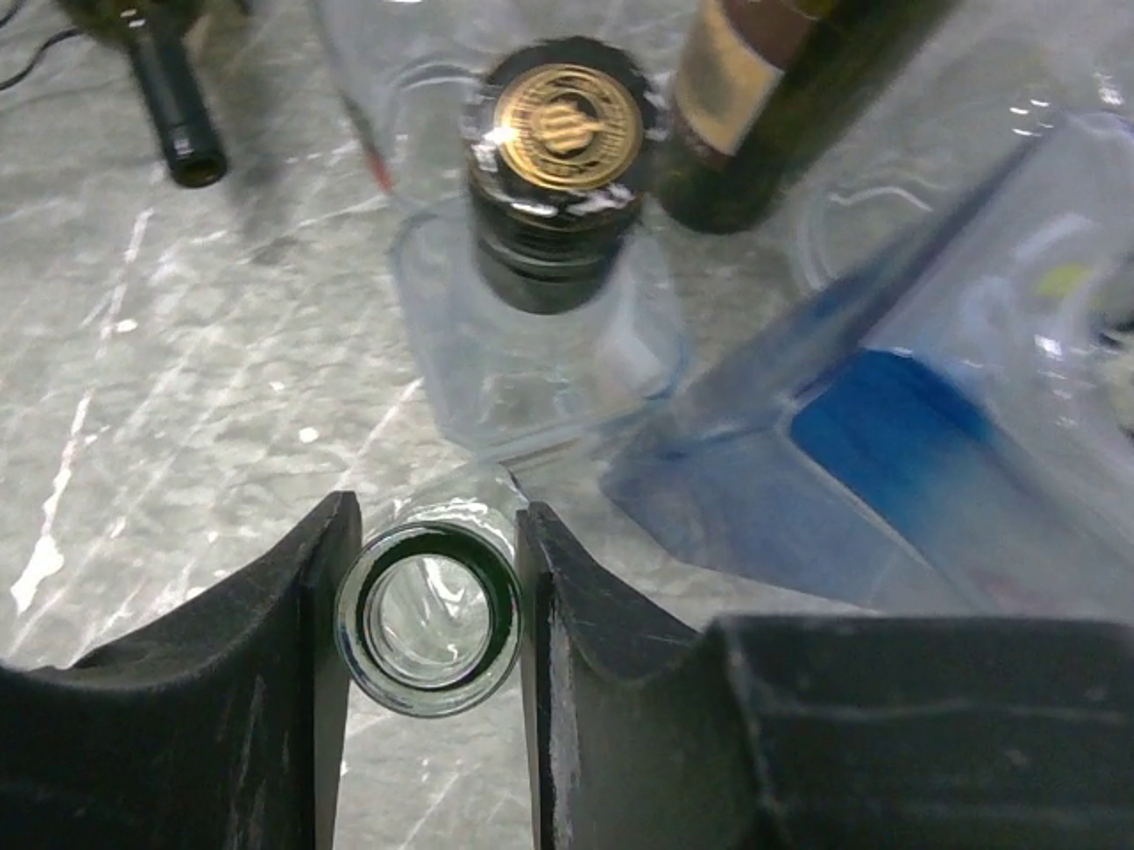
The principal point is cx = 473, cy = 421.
Measured from the camera, what are the coordinates of the bottle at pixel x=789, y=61 along x right, y down, z forward? Please use mm. Answer: 101, -114, 242
In the camera's frame, with x right, y down, z forward, what is the (x, y, z) position of the label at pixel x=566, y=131 in mm? Answer: 13, -40, 106
